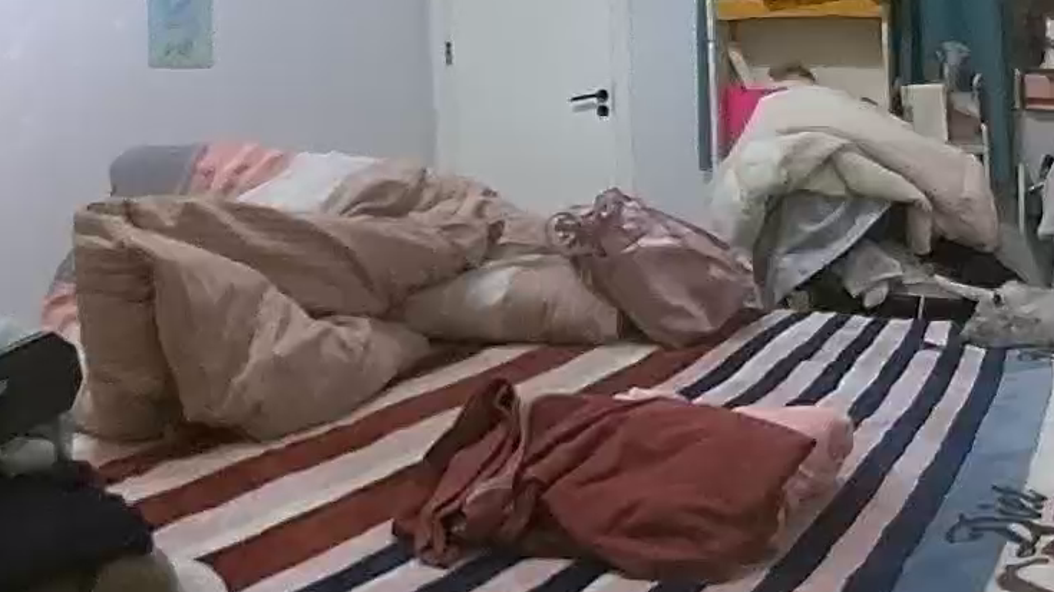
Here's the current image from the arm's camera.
The actual length of the dark red garment near column 634, row 485 is close to 30 cm.
